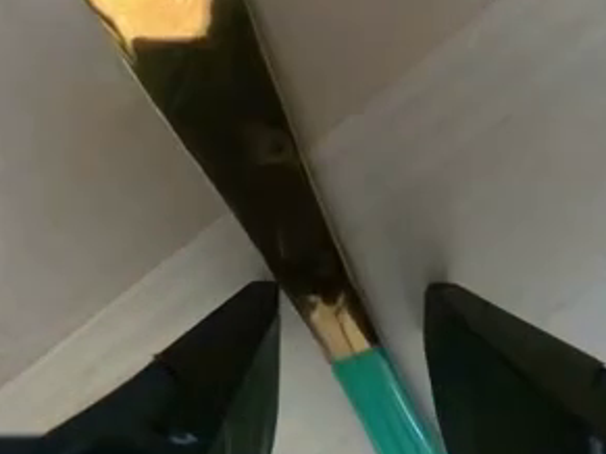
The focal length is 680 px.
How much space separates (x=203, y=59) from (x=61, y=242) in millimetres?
35

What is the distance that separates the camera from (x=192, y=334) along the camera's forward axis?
3.25 inches

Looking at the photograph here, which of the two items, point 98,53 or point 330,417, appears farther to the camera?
point 330,417

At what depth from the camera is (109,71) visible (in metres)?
0.086

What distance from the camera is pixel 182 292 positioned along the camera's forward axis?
102mm

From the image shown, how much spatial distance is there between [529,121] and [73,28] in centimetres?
6.1

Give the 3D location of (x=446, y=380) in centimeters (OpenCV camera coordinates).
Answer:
(2.0, 2.1, 9.6)

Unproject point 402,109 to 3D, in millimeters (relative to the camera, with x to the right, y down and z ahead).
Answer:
(13, -16, 90)

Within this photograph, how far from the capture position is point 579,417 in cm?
6.4

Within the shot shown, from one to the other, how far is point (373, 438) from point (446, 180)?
0.047 m

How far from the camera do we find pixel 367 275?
0.332ft

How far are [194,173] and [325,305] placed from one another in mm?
28

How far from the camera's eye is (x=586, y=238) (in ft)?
0.325

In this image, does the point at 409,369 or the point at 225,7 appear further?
the point at 409,369

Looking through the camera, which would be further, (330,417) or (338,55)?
(330,417)

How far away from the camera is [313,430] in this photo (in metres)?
0.114

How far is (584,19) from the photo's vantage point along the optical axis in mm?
85

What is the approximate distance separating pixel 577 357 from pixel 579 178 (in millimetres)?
28

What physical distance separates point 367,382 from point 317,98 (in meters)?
0.047

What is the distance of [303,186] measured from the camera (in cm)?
9.5

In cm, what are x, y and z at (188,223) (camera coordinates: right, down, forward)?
(-1.7, -0.1, 9.7)
